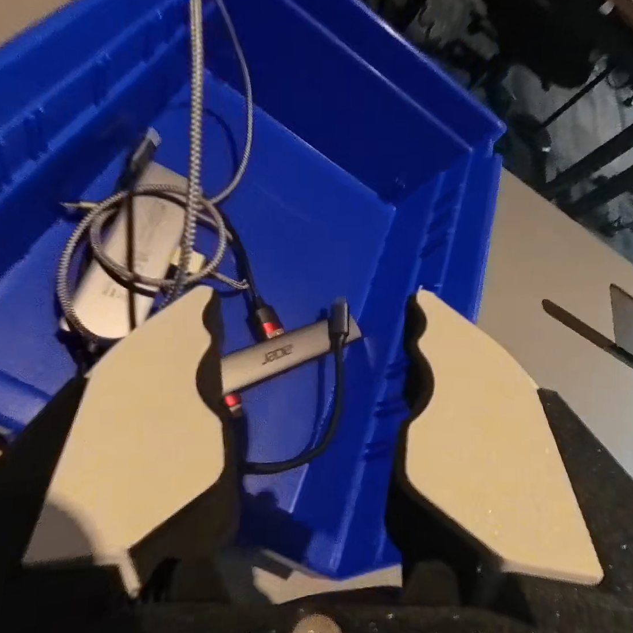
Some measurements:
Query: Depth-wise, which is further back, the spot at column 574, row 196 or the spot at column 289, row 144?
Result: the spot at column 574, row 196
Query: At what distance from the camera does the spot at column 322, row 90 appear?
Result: 0.329 m
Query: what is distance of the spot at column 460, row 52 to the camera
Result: 2.050 m
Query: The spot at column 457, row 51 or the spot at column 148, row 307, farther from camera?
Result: the spot at column 457, row 51
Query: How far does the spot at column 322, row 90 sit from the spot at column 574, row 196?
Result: 2.436 m
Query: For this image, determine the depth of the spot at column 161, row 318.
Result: 0.107 m
